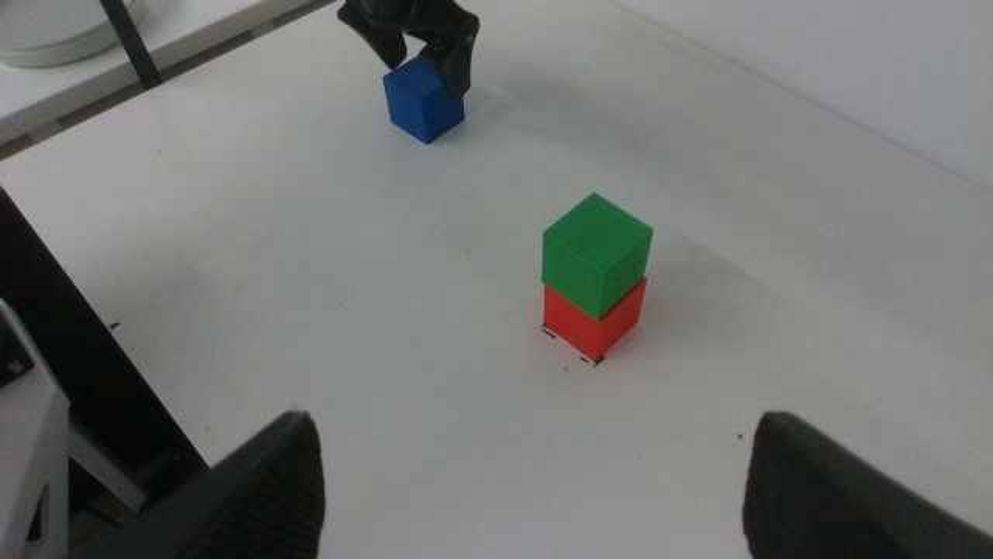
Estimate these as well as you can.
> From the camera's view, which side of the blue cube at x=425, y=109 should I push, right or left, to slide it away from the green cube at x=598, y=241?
right
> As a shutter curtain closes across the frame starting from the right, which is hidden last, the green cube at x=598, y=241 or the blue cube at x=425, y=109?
the blue cube
